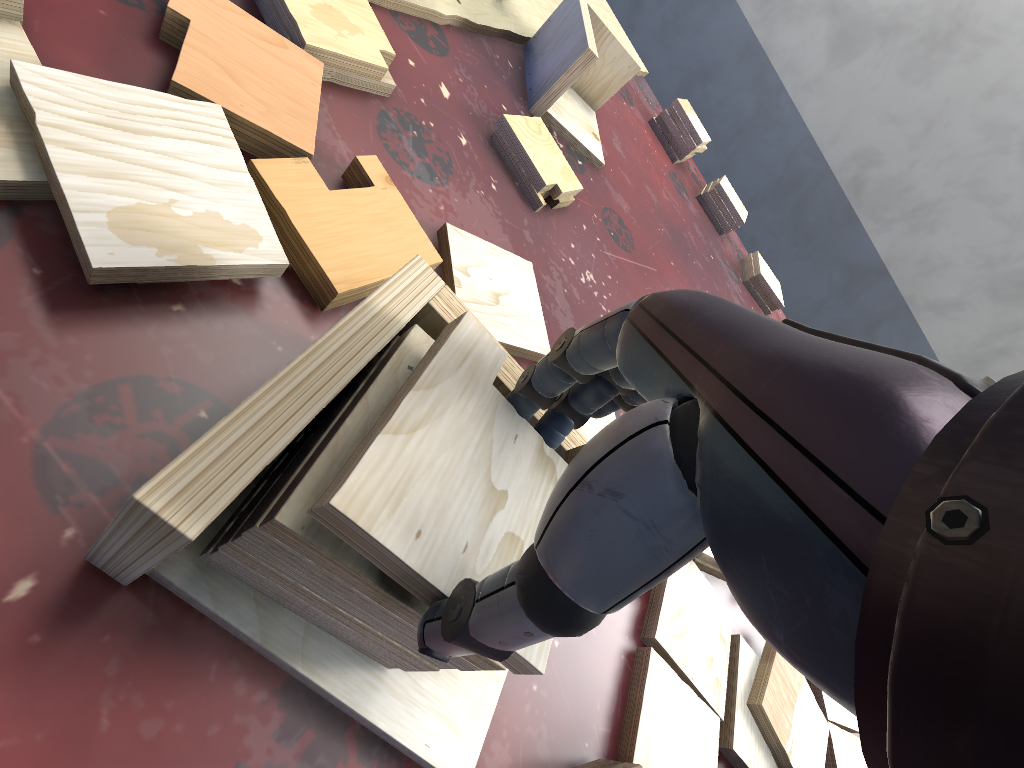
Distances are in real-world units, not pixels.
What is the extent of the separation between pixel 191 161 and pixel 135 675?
0.201 meters

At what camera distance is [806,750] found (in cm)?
38.0

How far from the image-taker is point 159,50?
252mm

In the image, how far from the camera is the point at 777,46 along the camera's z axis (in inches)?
61.44

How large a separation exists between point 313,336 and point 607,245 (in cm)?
39.3

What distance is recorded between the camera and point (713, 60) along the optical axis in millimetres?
1656

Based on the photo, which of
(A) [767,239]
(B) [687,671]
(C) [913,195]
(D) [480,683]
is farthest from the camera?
(A) [767,239]

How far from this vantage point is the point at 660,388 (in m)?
0.089

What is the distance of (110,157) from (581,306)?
0.347m

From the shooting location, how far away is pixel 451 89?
446mm

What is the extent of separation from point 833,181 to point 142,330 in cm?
200.0

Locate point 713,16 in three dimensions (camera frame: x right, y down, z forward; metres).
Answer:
(0.667, -1.217, 1.608)

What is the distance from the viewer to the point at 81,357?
0.180 meters

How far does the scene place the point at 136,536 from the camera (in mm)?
121

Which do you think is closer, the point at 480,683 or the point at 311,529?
the point at 311,529

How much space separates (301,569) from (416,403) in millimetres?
61

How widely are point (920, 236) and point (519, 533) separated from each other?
2.020m

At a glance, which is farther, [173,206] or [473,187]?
[473,187]

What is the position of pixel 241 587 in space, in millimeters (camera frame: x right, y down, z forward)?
(-98, 74, 176)

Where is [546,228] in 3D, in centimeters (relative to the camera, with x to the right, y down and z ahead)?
(3.3, -15.0, 46.9)

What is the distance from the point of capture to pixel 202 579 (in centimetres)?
16.9

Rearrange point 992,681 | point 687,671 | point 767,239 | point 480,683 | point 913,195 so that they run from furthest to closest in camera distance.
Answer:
point 767,239 → point 913,195 → point 687,671 → point 480,683 → point 992,681
